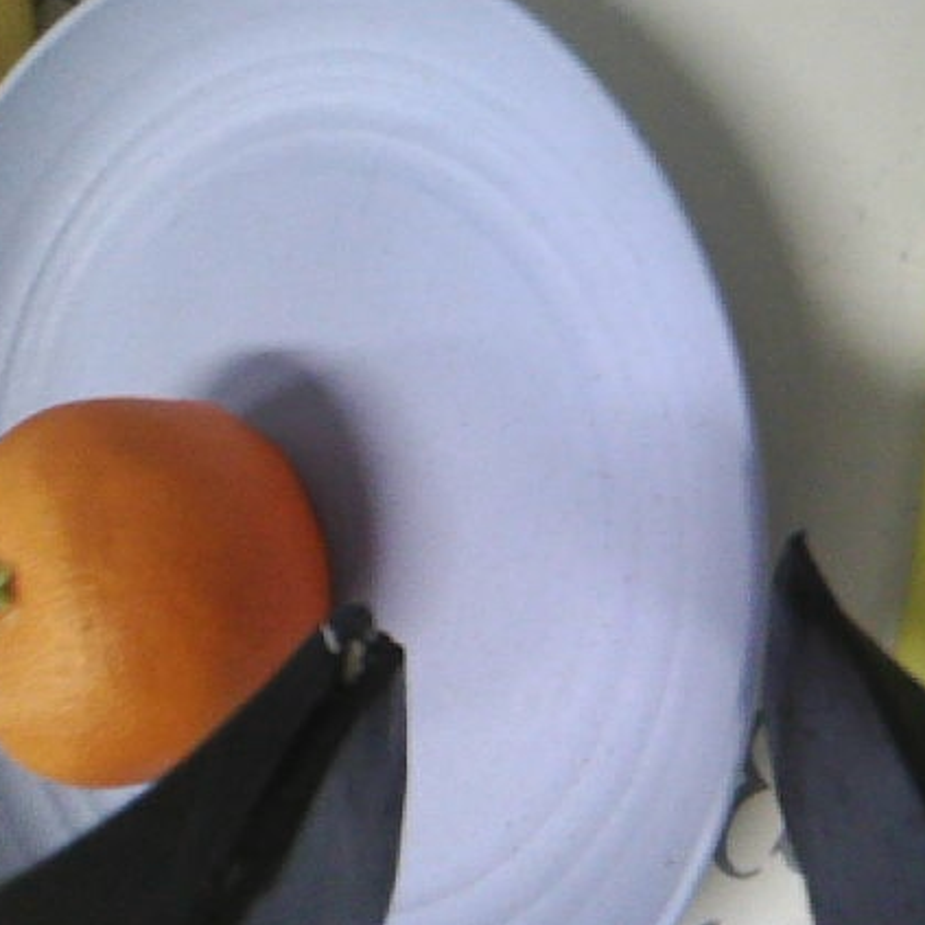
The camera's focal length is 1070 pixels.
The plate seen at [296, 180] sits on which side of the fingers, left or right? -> Left
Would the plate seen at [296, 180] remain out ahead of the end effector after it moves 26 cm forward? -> No
